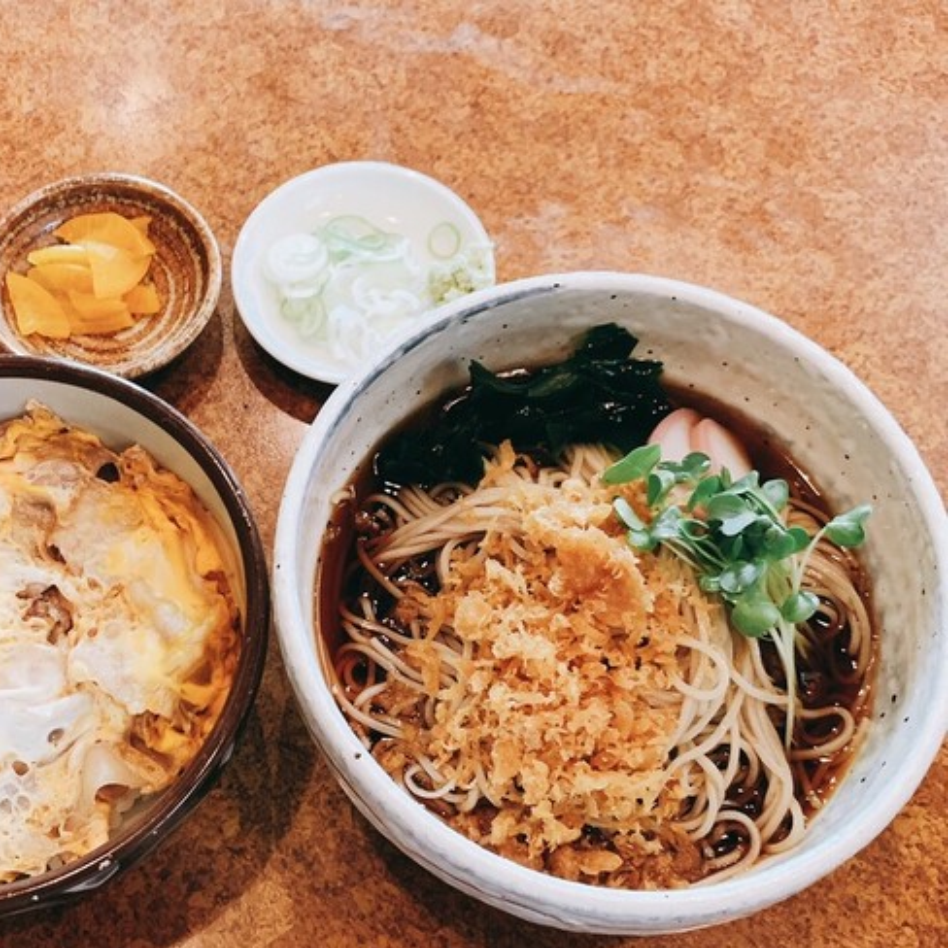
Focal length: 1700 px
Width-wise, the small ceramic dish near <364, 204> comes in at 3.4 inches.
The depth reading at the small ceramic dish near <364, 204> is 23.7 inches.
